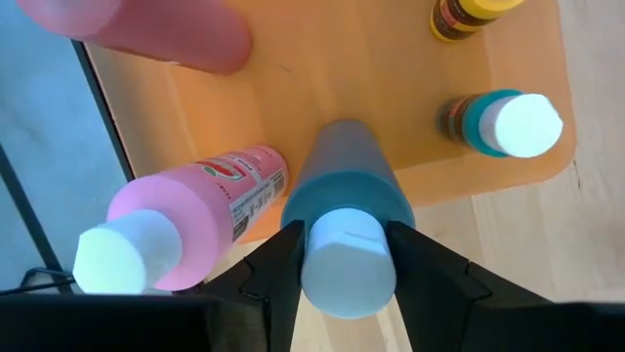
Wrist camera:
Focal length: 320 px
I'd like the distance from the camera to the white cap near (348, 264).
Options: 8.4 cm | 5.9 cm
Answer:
8.4 cm
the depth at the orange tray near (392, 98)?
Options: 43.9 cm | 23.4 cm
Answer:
23.4 cm
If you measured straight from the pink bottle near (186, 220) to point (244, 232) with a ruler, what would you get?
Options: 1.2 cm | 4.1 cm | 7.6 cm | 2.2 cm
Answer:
4.1 cm
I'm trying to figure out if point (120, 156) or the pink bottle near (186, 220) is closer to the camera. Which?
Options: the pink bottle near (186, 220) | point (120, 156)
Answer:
the pink bottle near (186, 220)
